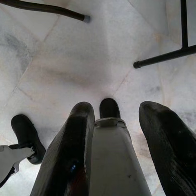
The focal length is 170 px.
Please report the distance between the lens and the marble floor at pixel (70, 61). Tell me briefly.
Somewhere near 609 mm.

Depth reading at the spot at (127, 38)? Tell me briefly.
Maybe 596 mm.

Along the viewing direction, how far away is the spot at (178, 56)? Tell me briefly.
About 439 mm.

What's the z-distance of the spot at (71, 76) from the camera? Tell me briefly.
Looks like 611 mm.

At what distance from the camera does the spot at (118, 75) appear? Tell me briefly.
604 mm or so.

distance camera the spot at (42, 121)
Tell me briefly.
Roughly 623 mm.

Give the depth of the spot at (24, 168) relative to the camera. Tell me briefly.
The camera is 640 mm from the spot at (24, 168).

please estimate depth for the spot at (2, 73)
Tell me briefly.
623 mm from the camera.

